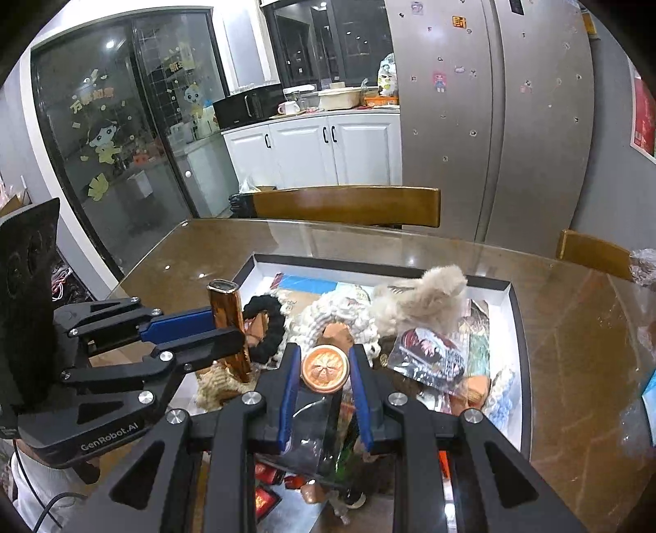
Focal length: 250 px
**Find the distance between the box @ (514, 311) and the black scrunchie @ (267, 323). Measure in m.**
0.243 m

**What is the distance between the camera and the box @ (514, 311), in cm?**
20.0 cm

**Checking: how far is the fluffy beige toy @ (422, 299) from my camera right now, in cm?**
17.9 cm

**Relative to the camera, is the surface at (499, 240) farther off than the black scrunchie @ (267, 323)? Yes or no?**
yes

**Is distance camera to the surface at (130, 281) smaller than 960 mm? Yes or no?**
yes

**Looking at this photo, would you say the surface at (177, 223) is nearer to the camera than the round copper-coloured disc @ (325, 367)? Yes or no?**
no

